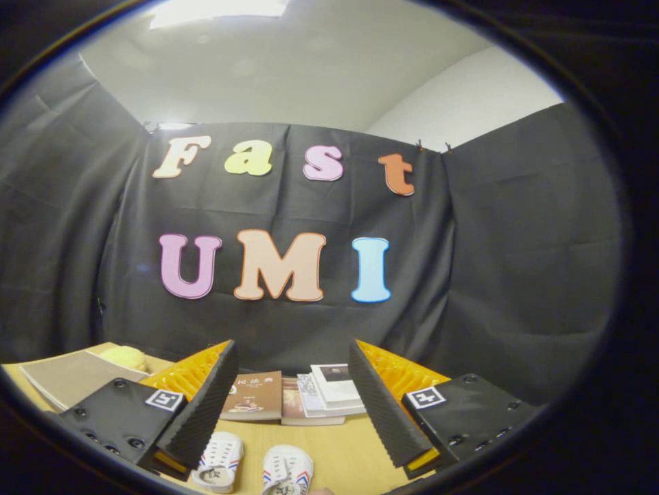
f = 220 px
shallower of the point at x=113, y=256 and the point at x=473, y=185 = point at x=113, y=256
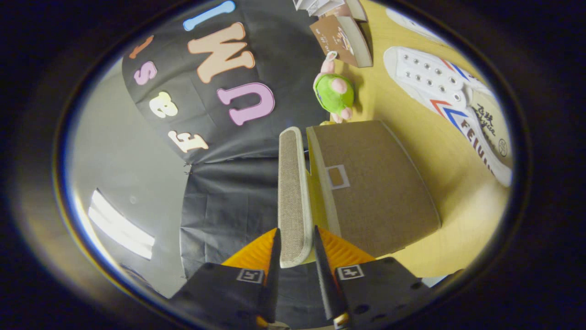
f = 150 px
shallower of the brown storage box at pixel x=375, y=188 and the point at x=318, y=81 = brown storage box at pixel x=375, y=188
